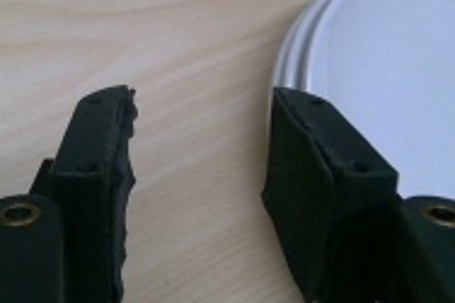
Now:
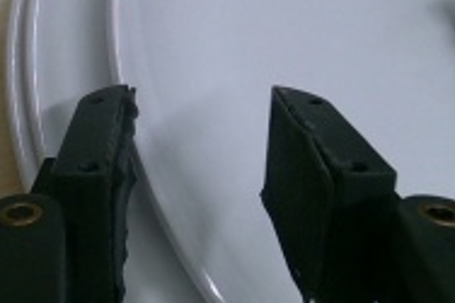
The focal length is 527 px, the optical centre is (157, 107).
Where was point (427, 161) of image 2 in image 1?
out of view
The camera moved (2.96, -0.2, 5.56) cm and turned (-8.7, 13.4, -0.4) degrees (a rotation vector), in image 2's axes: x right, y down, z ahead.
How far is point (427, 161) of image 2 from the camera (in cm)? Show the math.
Match in image 1: out of view, so can't triangulate
Estimated depth ≈ 18.9 cm
